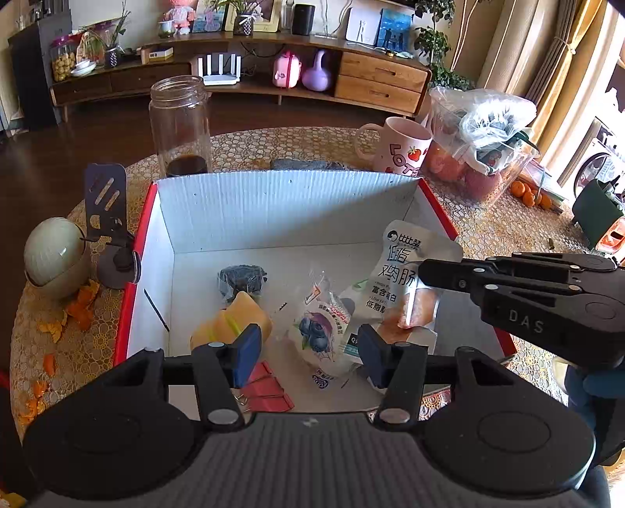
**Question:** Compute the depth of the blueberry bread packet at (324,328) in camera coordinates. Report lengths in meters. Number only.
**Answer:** 0.226

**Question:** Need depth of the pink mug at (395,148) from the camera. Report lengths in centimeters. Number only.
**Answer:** 40.6

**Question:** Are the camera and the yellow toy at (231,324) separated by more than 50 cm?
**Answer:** No

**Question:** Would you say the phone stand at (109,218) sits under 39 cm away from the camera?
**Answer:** Yes

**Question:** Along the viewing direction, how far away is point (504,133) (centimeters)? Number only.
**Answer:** 37.8

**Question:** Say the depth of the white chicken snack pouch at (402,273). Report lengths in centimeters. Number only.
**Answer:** 20.1

